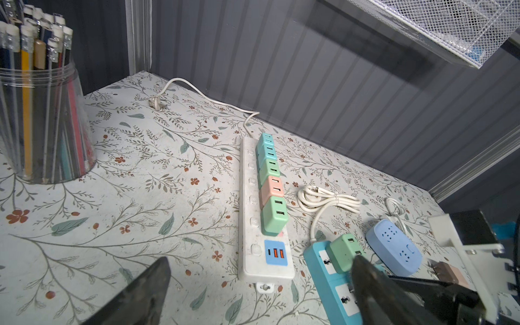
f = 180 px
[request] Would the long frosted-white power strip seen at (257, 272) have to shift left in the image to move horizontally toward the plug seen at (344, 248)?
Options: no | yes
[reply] no
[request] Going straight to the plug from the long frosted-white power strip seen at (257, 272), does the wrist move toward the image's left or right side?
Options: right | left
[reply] right
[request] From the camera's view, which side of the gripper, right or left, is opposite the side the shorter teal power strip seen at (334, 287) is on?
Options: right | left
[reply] left
